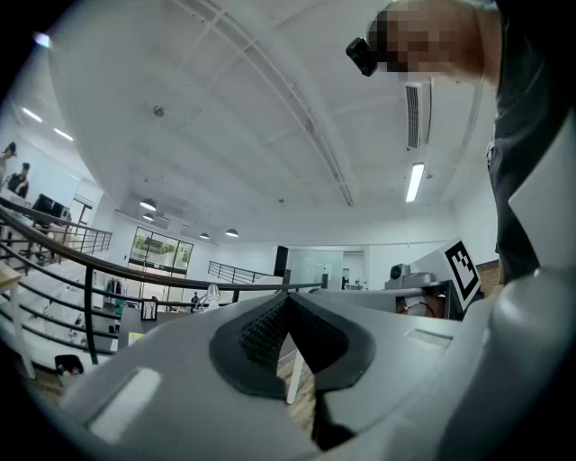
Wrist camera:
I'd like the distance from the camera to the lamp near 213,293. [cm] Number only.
46.4
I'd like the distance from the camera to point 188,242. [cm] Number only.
595.4
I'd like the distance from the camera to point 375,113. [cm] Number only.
152.7
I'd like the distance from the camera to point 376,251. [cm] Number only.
326.3
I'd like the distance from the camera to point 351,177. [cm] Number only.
286.9
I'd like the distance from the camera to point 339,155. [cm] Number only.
231.4
